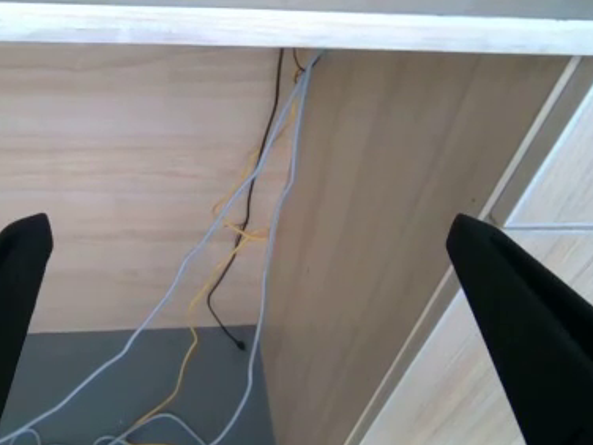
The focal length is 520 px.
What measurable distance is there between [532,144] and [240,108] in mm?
544

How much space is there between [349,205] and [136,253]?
510mm

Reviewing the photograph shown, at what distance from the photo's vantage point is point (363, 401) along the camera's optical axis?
621 millimetres

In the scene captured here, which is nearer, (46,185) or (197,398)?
(46,185)

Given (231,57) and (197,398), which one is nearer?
(231,57)

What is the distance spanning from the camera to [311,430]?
818 mm

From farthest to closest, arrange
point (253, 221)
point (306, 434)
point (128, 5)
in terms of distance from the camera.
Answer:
1. point (253, 221)
2. point (306, 434)
3. point (128, 5)

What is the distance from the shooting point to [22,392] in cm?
103.0

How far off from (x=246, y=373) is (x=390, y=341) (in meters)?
0.64

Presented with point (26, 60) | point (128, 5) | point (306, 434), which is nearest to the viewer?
point (128, 5)

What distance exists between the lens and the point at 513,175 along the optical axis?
0.38m

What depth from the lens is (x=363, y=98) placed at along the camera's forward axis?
0.63m

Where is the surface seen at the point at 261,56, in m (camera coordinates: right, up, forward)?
(-0.053, 0.240, 0.789)

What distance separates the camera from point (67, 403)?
1.02m

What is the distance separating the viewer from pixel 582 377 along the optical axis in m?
0.09

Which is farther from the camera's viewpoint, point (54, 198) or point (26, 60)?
point (54, 198)

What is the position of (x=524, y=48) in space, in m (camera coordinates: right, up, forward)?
(0.108, 0.083, 0.281)

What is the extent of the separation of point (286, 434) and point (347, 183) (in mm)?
529

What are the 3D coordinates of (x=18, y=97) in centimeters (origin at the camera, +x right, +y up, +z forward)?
(-41.0, 18.7, 74.9)

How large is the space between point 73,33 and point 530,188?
0.28 metres

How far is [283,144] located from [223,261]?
295 mm

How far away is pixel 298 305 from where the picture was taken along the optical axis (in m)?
0.87

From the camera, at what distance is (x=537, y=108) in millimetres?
359
